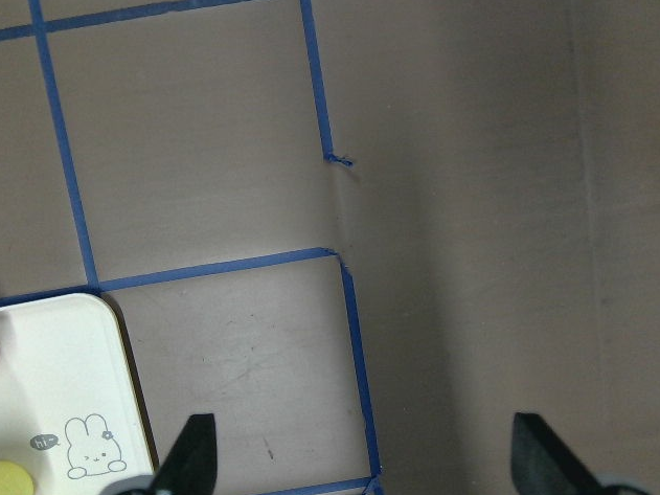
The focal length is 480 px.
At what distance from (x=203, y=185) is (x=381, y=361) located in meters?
0.240

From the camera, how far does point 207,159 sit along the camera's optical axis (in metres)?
0.450

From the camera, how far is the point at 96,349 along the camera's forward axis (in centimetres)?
46.8

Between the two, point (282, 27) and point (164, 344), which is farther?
point (164, 344)

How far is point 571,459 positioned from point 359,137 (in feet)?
1.205

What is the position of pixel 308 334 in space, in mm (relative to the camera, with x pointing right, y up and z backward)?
(-21, -84, -471)

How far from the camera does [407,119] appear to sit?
44.8cm

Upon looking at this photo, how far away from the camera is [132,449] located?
18.96 inches

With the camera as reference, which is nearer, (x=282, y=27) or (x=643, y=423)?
(x=282, y=27)

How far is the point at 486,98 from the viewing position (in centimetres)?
44.7

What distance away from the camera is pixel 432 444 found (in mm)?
487

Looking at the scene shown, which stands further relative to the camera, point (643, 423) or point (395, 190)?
point (643, 423)

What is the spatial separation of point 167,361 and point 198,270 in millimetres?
95

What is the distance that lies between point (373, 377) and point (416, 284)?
0.102 meters

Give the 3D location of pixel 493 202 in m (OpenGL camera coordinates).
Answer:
(0.154, 0.043, -0.459)

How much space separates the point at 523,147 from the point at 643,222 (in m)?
0.140

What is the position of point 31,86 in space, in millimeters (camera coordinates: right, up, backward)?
(-270, 146, -439)

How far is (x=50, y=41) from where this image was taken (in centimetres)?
43.5

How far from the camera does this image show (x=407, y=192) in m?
0.456

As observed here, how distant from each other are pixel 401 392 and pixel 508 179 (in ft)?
0.759

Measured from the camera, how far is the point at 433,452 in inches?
19.24
